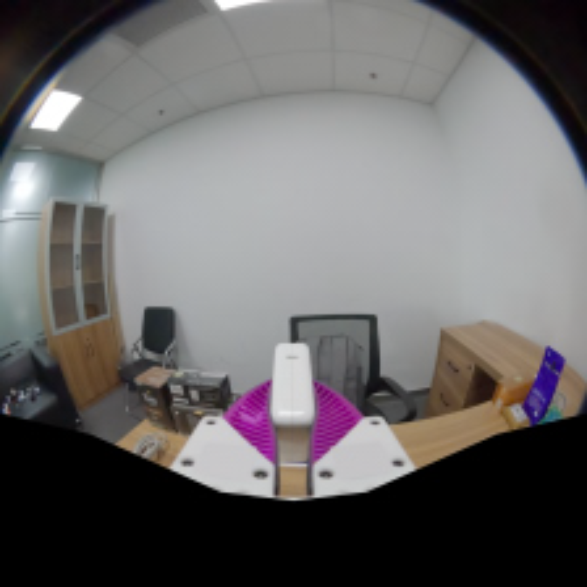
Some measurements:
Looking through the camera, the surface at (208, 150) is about 148 cm away.
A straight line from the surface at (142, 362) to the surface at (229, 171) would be 169 cm long.
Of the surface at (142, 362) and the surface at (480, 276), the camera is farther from the surface at (142, 362).
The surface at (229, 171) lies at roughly 149 cm from the camera.
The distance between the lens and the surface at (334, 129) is 135 cm.
